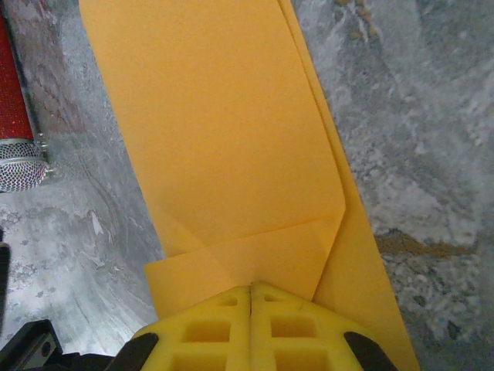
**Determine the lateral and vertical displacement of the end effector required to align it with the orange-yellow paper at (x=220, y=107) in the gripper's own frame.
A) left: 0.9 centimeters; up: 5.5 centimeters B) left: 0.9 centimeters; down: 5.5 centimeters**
A

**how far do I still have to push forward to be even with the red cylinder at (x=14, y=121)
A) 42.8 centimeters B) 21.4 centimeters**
B

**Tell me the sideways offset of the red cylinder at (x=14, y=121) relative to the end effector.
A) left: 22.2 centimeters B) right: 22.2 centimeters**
A

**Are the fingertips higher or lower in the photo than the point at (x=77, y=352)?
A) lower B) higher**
B

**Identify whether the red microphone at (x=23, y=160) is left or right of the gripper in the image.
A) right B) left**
B

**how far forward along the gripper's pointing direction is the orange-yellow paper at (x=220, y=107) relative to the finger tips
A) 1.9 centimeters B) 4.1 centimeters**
A

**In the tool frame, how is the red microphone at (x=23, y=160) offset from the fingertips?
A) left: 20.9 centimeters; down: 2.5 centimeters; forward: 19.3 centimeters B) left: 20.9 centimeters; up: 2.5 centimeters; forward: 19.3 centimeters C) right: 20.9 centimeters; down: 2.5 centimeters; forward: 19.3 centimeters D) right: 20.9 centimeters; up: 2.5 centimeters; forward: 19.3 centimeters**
A

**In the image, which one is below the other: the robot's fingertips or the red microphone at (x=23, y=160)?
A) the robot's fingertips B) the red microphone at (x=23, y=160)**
A

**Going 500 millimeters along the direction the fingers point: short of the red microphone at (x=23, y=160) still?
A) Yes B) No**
B

